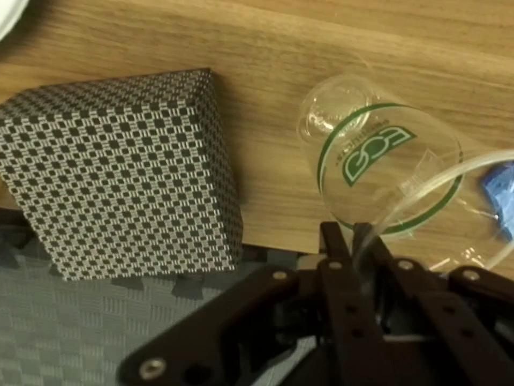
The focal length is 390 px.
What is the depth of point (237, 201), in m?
0.27
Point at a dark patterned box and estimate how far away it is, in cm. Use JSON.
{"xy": [106, 150], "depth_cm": 19.7}
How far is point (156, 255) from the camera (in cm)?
23.7
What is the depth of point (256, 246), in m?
0.32
